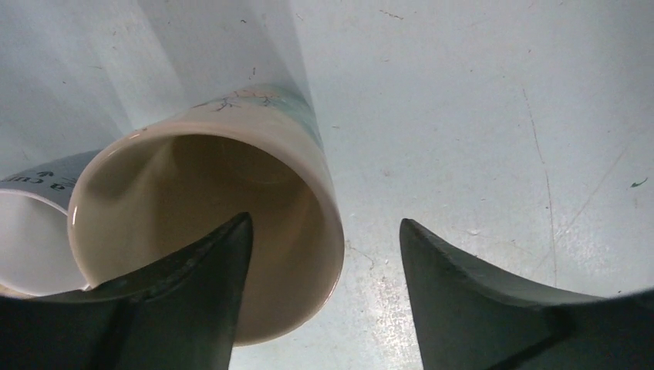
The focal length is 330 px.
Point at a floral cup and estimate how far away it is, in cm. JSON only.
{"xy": [193, 166], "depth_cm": 18.7}
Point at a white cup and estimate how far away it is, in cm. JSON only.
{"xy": [31, 232], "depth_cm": 19.2}
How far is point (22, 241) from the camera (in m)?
0.188
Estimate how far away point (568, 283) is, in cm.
30.5
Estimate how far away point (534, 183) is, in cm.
25.8
